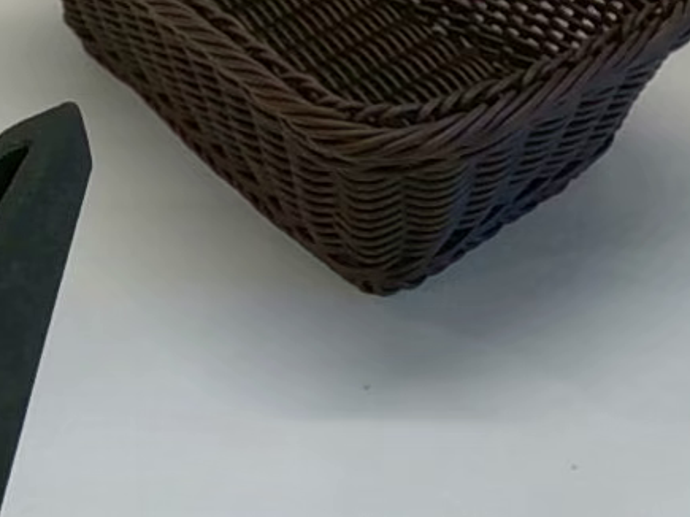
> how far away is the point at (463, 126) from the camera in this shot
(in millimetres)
316 mm
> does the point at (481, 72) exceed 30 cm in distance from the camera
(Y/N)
Y
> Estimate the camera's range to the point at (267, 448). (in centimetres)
34.8 cm
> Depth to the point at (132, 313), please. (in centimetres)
39.4 cm
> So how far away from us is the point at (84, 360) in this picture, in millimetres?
378 mm
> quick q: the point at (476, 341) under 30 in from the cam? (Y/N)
Y
